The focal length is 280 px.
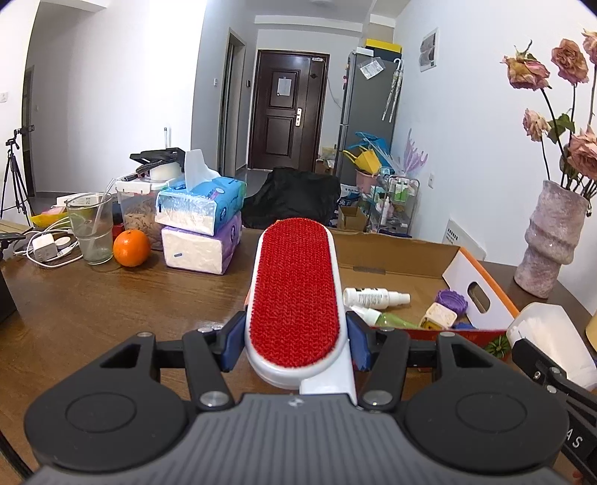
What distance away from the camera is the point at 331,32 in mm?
3475

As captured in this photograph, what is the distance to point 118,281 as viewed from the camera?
36.2 cm

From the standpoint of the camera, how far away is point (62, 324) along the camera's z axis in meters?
0.258

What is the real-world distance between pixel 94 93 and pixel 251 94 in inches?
102.53

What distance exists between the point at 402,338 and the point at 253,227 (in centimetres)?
146.1

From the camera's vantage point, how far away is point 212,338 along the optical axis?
101 millimetres

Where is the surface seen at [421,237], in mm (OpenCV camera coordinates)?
(855, -79, 1799)

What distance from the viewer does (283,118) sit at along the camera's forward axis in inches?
168.93

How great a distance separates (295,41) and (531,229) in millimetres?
4621

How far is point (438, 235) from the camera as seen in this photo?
1.541 meters

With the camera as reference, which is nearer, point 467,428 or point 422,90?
point 467,428

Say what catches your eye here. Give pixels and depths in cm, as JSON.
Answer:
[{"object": "white spray bottle", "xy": [375, 297], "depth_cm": 36.0}, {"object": "lint brush", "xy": [295, 287], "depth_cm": 14.7}, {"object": "cardboard box", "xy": [396, 261], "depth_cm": 46.3}, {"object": "small cream tub", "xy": [437, 317], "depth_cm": 31.5}, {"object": "purple cap", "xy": [452, 299], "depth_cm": 37.7}]

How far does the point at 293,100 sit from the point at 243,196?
14.258ft

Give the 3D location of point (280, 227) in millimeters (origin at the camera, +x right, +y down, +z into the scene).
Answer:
(-12, -16, 199)

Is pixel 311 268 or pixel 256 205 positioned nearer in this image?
pixel 311 268

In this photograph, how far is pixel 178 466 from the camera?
0.117ft

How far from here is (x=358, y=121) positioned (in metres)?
2.691
